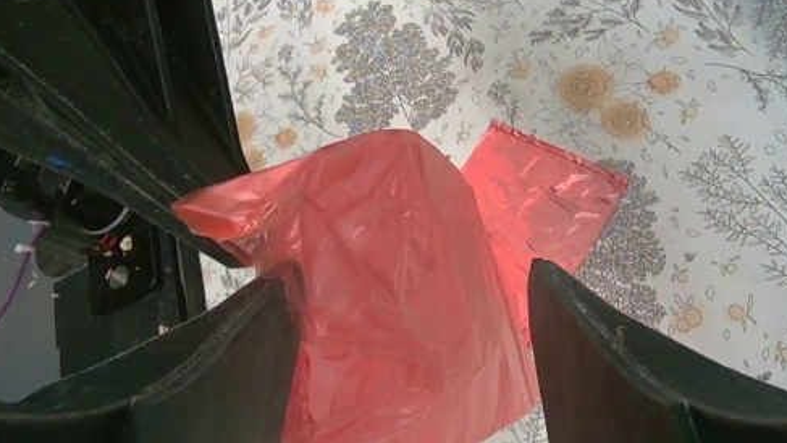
**Question:** How far must the fingertips go to be at the bag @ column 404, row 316? Give it in m.
**Answer:** 0.014m

